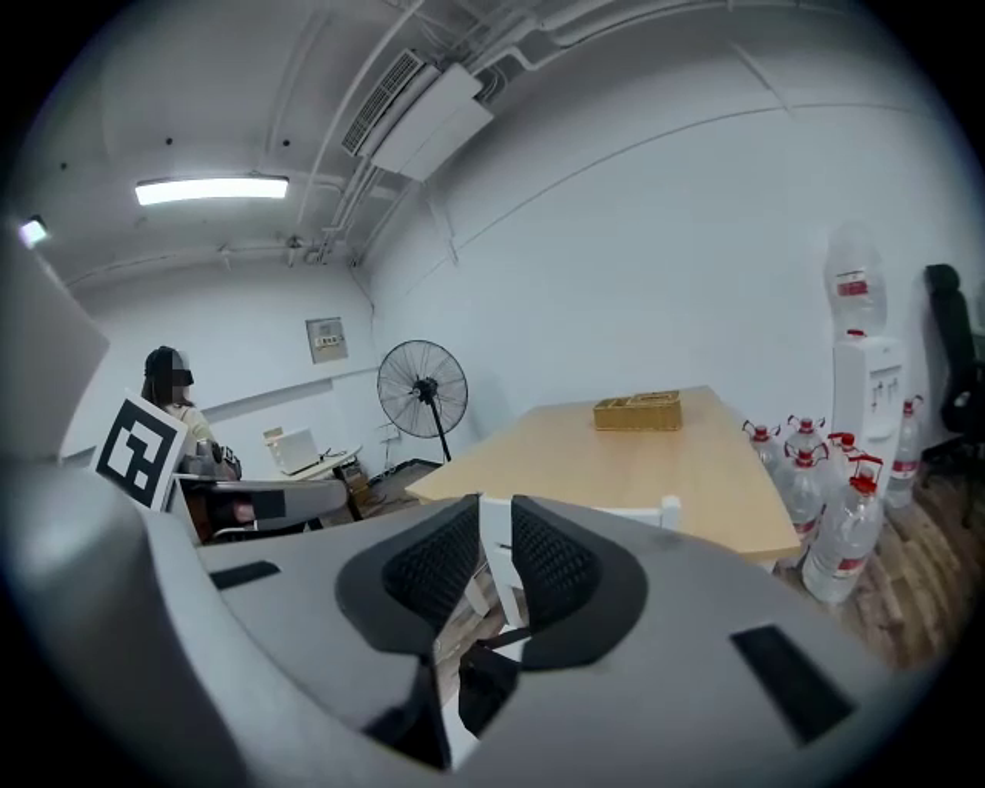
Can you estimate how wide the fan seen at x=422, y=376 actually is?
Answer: The breadth of the fan seen at x=422, y=376 is about 0.82 m.
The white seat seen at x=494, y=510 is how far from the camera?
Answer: The range from the camera to the white seat seen at x=494, y=510 is 0.45 m.
